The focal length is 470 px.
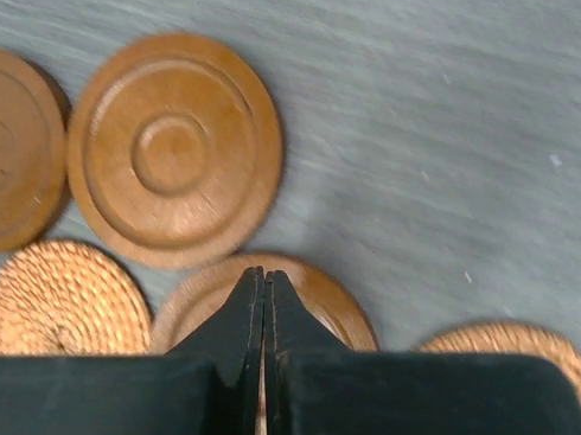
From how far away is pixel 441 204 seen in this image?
0.198 metres

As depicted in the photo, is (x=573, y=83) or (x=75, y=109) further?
(x=75, y=109)

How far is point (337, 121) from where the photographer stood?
0.677 feet

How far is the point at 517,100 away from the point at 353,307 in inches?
4.22

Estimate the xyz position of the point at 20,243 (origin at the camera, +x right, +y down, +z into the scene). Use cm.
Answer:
(-14.0, 1.4, 23.5)

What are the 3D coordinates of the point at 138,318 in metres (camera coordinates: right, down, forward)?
(-0.075, 0.050, 0.226)

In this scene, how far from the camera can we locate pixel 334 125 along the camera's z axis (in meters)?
0.207

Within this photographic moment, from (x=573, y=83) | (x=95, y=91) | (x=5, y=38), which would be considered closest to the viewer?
(x=573, y=83)

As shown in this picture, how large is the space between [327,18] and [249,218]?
0.094 meters

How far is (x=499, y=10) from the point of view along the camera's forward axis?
190 mm

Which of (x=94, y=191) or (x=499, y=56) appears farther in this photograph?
(x=94, y=191)

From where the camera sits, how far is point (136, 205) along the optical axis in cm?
22.0

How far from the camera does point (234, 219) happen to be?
8.18 inches

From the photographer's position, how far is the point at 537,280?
191 millimetres

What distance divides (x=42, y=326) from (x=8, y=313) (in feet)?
0.075

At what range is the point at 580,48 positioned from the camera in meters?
0.185

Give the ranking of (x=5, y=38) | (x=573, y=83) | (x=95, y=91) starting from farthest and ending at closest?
1. (x=5, y=38)
2. (x=95, y=91)
3. (x=573, y=83)

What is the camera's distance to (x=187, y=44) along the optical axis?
0.208 meters

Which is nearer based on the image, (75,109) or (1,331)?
(75,109)

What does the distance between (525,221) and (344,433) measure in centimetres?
18.5

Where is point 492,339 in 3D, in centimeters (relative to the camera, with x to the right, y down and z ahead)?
(8.3, 5.0, 19.3)

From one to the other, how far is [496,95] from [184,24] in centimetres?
14.3

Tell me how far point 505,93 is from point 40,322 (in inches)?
9.75
